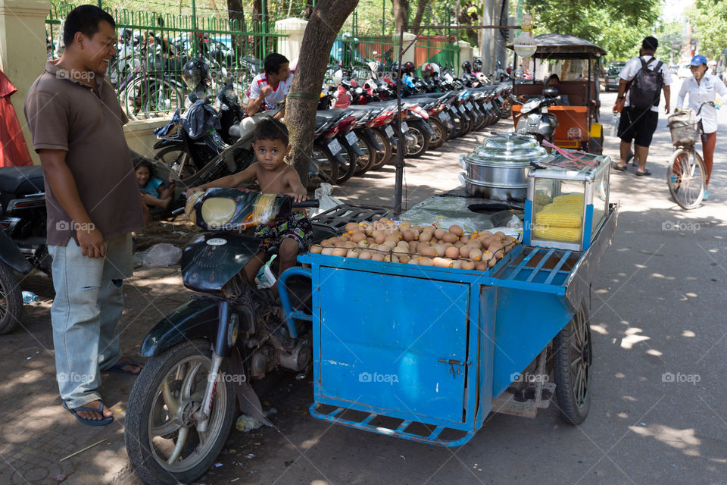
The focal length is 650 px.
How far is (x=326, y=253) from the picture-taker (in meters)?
2.80

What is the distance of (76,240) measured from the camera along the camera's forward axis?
301 centimetres

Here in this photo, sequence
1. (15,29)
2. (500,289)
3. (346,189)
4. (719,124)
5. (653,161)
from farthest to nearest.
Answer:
(719,124) > (653,161) > (346,189) > (15,29) > (500,289)

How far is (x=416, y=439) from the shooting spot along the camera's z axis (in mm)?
2725

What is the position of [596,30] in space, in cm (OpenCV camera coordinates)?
(1038, -943, 2914)

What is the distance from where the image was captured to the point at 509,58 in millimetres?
30750

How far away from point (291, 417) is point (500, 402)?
1072 mm

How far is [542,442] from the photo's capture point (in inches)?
124

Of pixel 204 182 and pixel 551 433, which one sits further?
pixel 204 182

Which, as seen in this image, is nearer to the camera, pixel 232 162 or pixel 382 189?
pixel 232 162

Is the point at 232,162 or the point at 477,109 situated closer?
the point at 232,162

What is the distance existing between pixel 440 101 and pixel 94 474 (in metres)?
9.92

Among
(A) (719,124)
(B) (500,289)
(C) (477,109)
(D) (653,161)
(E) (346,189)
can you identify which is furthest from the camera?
(A) (719,124)

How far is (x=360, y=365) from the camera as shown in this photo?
285cm

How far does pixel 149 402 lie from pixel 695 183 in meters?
7.48

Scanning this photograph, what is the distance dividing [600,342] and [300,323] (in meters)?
2.18

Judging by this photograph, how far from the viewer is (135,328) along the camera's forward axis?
4320 mm

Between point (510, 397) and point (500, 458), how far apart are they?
11.3 inches

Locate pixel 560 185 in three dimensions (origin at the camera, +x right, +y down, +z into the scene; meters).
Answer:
(0.93, -0.27, 3.10)

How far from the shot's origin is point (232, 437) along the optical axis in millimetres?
3121

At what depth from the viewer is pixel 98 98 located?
10.3 ft

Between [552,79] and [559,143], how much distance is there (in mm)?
2048

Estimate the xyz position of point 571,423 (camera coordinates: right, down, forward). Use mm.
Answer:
(1042, 909, 3279)
